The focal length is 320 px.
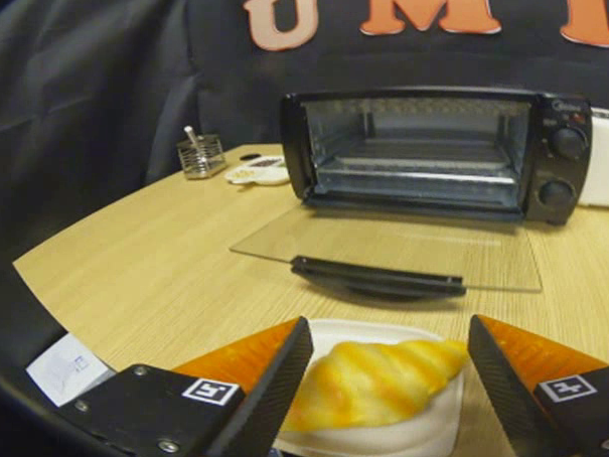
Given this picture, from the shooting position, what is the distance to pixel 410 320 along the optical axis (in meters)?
0.226

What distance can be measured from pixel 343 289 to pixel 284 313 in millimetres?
58

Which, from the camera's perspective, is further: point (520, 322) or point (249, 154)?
point (249, 154)

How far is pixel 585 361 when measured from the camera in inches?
2.73

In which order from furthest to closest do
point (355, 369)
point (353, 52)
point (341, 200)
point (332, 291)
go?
1. point (353, 52)
2. point (341, 200)
3. point (332, 291)
4. point (355, 369)

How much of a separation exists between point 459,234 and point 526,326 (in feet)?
0.545

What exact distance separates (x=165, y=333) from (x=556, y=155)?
0.411m

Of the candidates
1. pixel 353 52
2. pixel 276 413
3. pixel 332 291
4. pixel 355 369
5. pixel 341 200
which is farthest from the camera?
pixel 353 52

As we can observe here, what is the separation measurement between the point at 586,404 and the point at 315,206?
17.09 inches

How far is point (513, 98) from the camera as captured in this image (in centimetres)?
24.7

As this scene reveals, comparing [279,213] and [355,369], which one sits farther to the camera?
[279,213]

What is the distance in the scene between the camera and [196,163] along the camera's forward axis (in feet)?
2.410

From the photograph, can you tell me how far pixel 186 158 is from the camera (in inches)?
29.11

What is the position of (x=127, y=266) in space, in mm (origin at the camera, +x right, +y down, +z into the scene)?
(-247, 62, 389)

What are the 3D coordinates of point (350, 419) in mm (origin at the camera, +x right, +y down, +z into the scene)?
(13, 100, 122)

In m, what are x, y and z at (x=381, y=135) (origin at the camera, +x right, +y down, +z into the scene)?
(0.135, -0.195, 0.558)

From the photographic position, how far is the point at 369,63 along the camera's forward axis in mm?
776

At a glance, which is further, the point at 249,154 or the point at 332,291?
the point at 249,154

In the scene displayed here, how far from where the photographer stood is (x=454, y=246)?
1.004ft

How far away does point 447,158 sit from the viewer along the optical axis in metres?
0.373

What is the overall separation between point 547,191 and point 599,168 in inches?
4.76

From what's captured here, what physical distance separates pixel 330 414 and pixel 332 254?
0.728 feet

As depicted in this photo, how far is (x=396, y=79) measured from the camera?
76.4 cm
